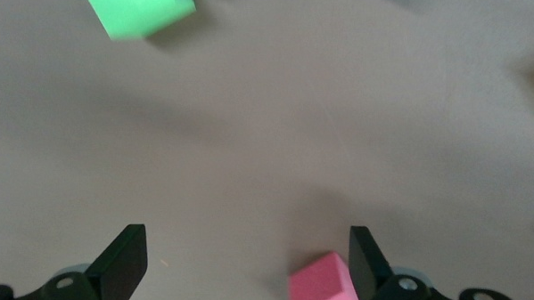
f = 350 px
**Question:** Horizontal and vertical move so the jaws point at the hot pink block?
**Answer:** 2.3 inches to the right and 4.6 inches down.

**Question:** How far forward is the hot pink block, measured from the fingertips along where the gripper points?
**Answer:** Around 5.6 inches.

